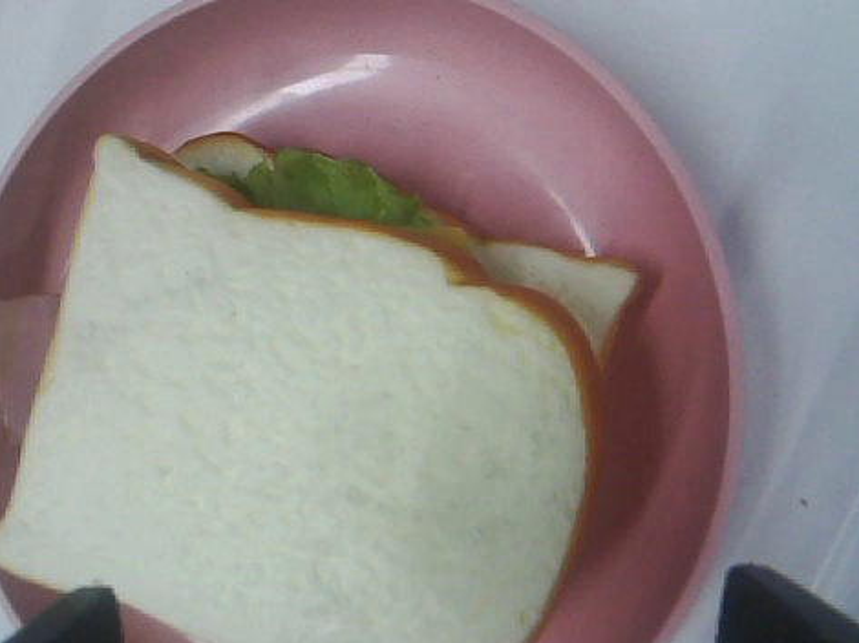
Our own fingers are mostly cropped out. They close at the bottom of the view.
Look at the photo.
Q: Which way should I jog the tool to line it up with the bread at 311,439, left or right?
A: left
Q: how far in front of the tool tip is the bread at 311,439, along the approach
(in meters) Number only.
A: 0.082
